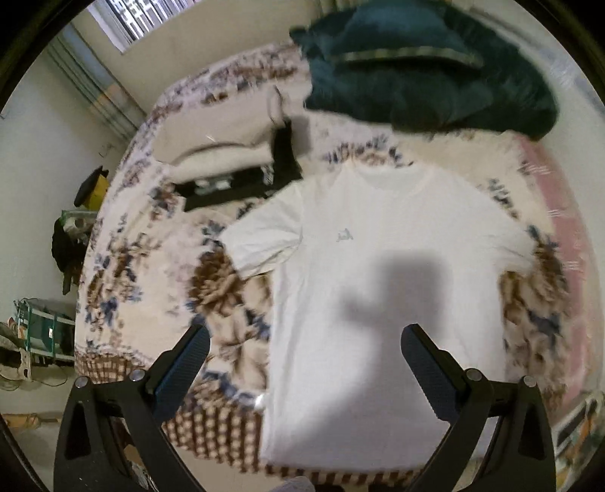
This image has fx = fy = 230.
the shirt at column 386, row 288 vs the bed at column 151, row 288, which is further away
bed
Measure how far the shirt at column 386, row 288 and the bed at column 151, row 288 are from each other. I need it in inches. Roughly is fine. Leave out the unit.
23
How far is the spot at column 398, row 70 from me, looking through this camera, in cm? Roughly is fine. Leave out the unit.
41
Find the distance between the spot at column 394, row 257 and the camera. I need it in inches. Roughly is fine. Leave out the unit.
16
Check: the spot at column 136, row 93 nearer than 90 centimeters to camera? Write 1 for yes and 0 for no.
0
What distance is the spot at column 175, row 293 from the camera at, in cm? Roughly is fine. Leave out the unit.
52
